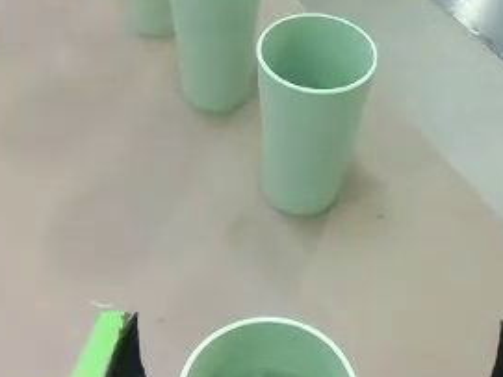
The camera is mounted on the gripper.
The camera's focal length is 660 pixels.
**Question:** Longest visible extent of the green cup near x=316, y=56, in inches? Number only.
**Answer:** 6.7

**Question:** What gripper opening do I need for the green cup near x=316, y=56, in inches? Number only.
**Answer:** 2.9

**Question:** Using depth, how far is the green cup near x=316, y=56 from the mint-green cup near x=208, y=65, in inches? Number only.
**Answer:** 4.8

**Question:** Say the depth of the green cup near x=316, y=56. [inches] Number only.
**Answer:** 20.9

